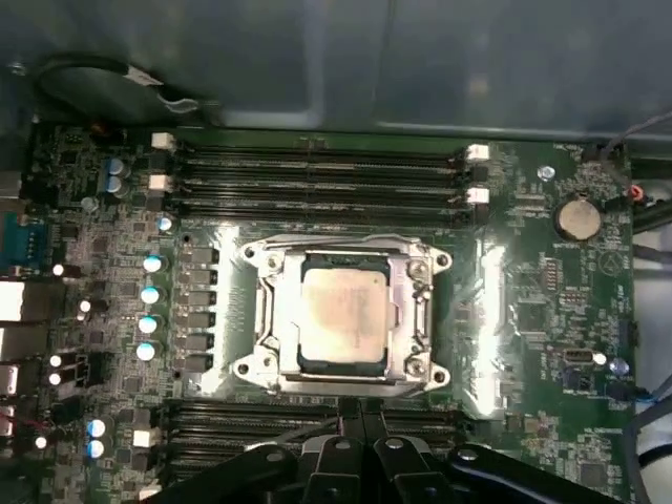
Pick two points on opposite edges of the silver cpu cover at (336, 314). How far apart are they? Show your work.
True size ~ 8.4 cm
Endpoints: (256, 313), (433, 316)
Size in the image = sqrt((433 - 256)**2 + (316 - 313)**2) = 177 px
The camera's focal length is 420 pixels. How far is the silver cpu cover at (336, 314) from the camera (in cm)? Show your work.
Distance from the camera = focal length * true size / size in the image = 420 * 8.4 / 177 = 19.9 cm
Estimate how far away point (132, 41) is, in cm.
14.8
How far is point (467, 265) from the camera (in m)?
0.20
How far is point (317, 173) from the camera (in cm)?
20.6
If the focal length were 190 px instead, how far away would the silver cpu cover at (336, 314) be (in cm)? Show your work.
Distance from the camera = focal length * true size / size in the image = 190 * 8.4 / 177 = 9.0 cm
